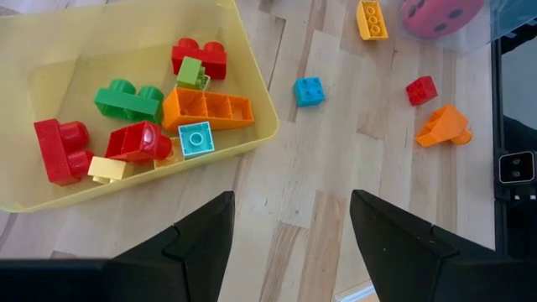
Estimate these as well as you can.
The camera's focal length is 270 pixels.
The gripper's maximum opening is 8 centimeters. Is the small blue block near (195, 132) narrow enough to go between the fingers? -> yes
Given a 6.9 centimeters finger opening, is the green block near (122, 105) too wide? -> no
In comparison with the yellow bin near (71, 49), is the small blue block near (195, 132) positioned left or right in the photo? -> right
